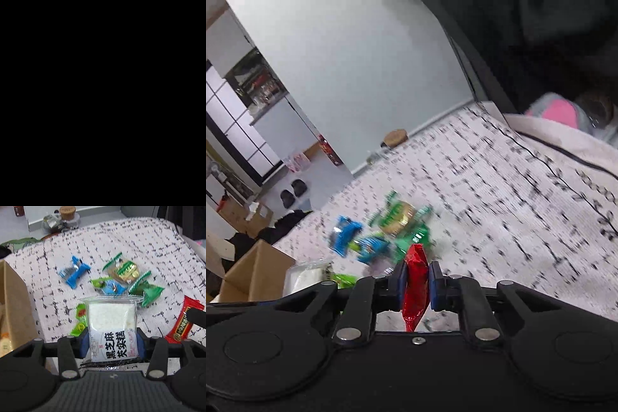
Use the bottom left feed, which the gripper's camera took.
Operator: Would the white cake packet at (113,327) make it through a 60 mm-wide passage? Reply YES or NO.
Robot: YES.
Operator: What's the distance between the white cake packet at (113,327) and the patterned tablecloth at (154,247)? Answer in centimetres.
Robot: Approximately 28 cm.
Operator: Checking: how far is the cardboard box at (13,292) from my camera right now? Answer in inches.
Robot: Approximately 7 in.
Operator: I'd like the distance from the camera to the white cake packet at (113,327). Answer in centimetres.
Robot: Approximately 13 cm.
